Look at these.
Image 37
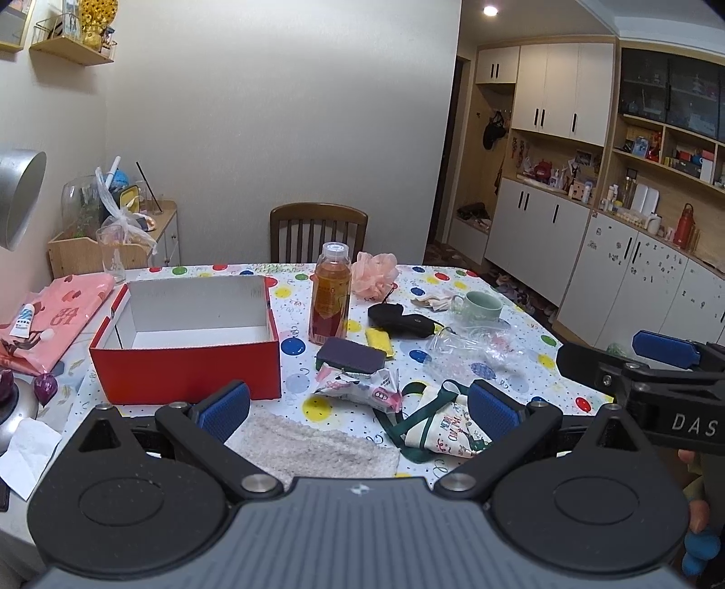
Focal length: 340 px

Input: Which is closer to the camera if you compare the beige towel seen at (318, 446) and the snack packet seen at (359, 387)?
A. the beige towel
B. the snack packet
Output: A
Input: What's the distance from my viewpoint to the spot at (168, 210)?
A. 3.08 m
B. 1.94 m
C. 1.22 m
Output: C
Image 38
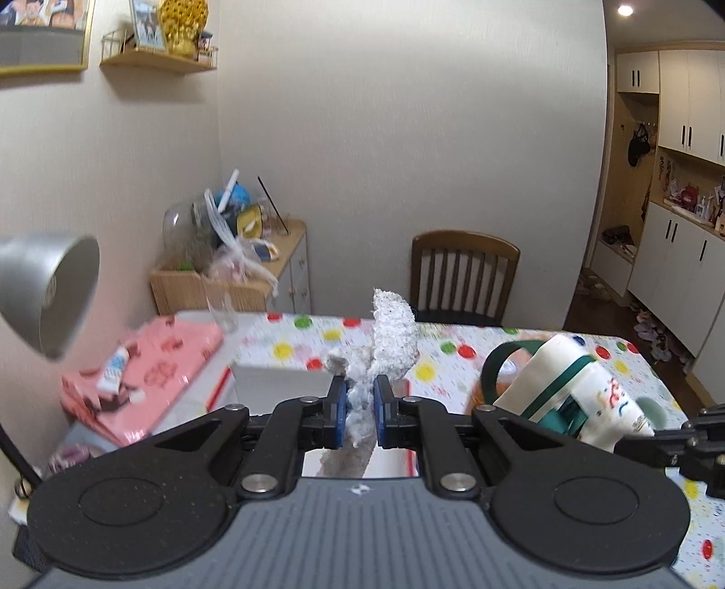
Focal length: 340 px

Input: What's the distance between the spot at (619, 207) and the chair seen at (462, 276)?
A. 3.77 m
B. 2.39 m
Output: B
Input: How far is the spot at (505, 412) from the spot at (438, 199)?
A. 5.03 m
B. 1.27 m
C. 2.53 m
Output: B
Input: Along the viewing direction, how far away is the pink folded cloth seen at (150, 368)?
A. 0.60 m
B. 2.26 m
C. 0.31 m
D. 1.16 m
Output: A
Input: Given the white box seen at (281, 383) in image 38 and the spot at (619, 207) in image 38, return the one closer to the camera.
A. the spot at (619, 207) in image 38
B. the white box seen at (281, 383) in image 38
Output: B
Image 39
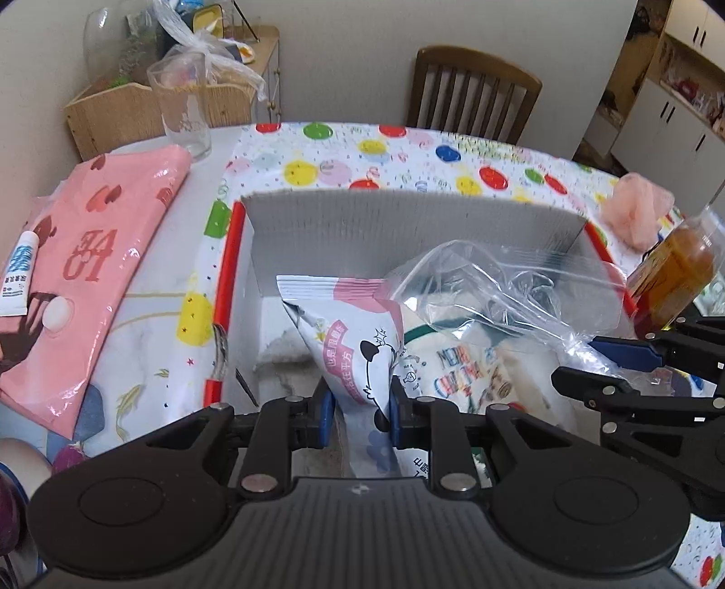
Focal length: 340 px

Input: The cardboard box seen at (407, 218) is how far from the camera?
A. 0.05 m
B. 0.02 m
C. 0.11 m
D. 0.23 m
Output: D
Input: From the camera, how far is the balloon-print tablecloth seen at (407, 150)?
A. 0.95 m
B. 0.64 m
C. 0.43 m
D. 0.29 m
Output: C
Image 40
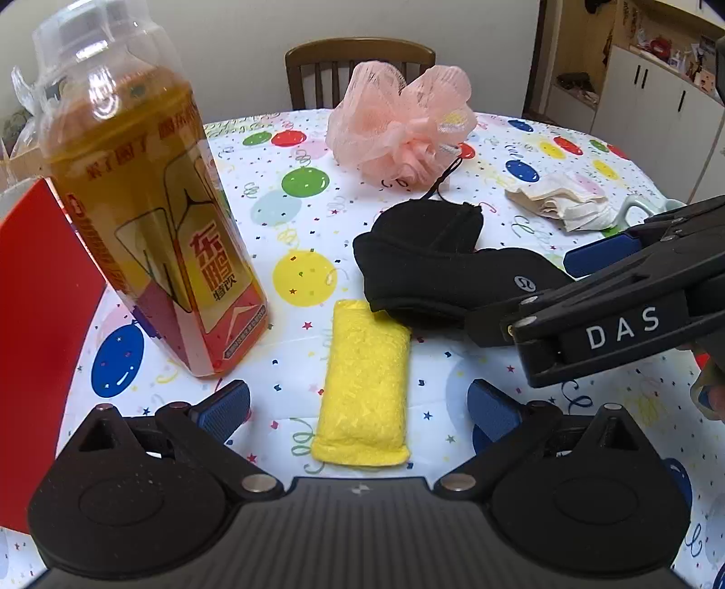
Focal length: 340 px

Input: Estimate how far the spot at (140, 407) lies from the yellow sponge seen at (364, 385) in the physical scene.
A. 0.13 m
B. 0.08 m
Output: A
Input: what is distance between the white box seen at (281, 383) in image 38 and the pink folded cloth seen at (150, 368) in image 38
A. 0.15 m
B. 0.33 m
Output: B
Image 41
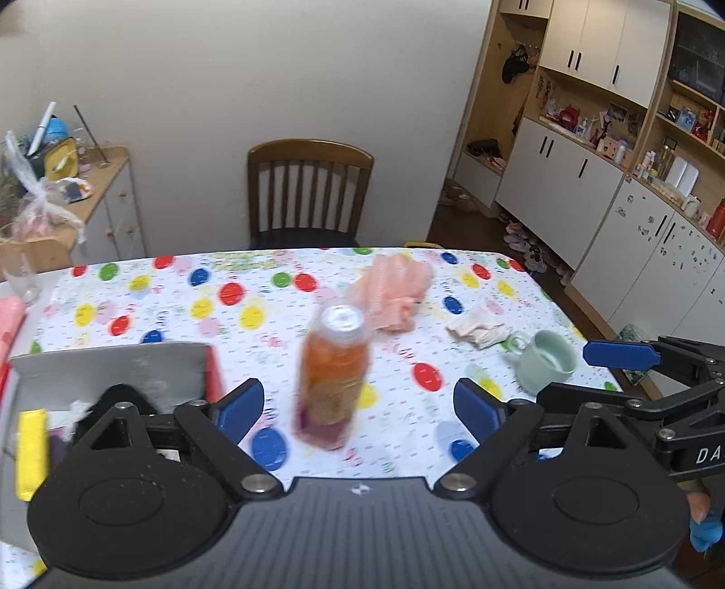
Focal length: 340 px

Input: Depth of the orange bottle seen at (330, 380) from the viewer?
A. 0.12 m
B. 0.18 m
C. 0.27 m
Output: C
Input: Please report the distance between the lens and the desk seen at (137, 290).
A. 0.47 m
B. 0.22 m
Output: A
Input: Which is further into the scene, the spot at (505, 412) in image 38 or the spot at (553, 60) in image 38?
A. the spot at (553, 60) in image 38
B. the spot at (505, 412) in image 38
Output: A
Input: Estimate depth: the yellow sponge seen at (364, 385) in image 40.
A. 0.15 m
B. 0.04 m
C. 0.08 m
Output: A
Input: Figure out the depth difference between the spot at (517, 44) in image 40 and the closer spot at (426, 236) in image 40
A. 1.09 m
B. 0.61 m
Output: B
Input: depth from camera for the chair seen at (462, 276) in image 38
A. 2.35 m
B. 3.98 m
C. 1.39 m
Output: C
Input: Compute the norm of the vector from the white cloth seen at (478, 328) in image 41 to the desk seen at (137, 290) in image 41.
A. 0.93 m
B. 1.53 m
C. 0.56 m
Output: C
